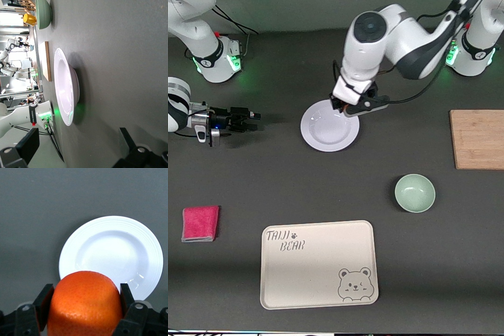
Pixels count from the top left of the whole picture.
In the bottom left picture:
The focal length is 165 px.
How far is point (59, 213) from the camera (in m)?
0.345
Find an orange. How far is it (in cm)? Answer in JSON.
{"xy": [84, 304], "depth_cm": 11.5}
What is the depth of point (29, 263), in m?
0.367
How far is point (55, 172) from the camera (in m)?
0.325
